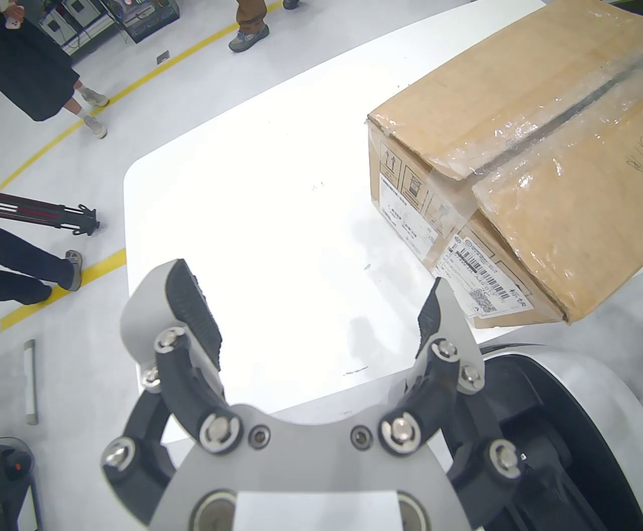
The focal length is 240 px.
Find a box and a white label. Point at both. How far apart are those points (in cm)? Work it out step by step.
Box: pixel (550, 148), depth ≈ 17.4 cm
White label: pixel (414, 229), depth ≈ 28.7 cm
Difference in the image plane ≈ 8.2 cm
Depth difference = 28.7 − 17.4 = 11.3 cm
Straight-line distance = √(difference in the image plane² + depth difference²) = √(8.2² + 11.3²) = 14.0 cm
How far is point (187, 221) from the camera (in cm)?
45.9
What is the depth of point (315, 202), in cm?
40.6
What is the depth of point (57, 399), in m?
1.152
